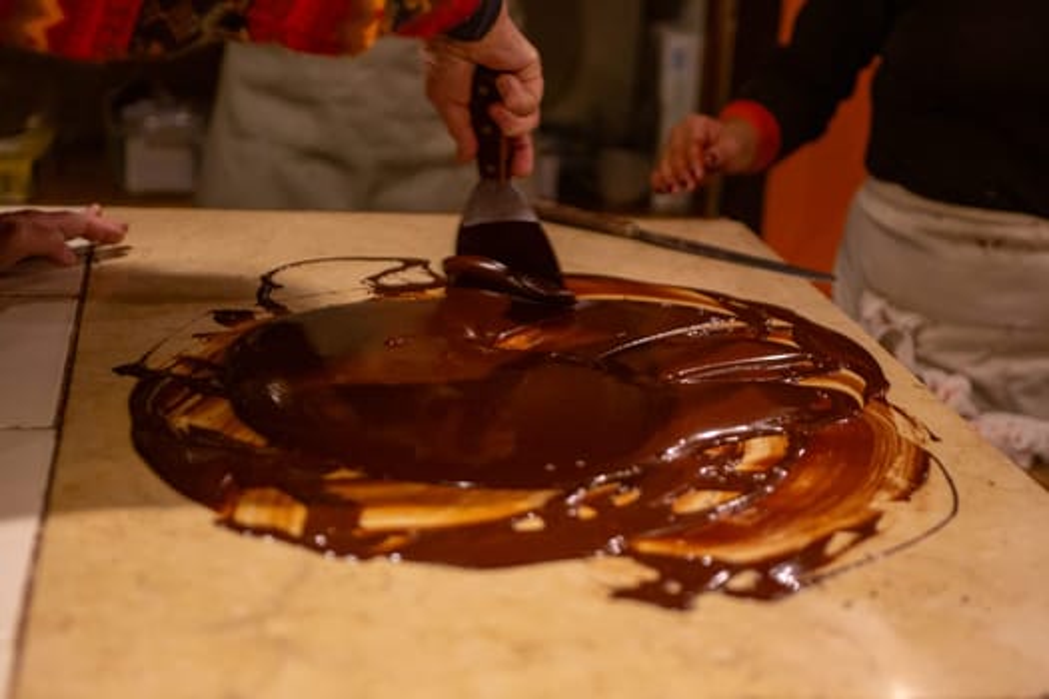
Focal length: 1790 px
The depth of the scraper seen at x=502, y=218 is 1.62 metres.
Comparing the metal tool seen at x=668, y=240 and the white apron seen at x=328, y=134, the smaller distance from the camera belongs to the metal tool.
